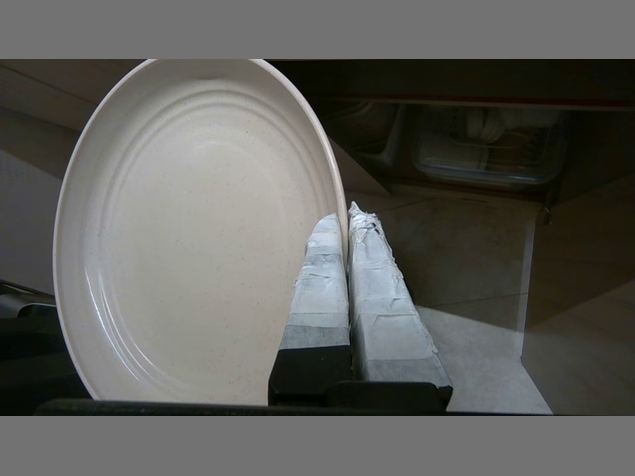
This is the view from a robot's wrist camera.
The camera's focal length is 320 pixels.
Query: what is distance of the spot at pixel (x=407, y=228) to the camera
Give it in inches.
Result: 42.2 inches
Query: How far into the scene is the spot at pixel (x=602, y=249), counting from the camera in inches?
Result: 19.9 inches
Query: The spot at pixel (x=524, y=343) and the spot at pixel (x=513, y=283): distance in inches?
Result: 6.9 inches
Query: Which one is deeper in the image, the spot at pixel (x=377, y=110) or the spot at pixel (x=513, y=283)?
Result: the spot at pixel (x=513, y=283)
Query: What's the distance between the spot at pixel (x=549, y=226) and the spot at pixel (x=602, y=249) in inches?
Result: 12.3 inches
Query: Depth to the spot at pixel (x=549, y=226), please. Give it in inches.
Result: 31.1 inches
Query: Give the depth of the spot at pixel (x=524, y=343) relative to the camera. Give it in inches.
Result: 35.7 inches
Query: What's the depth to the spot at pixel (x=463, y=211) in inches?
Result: 39.6 inches
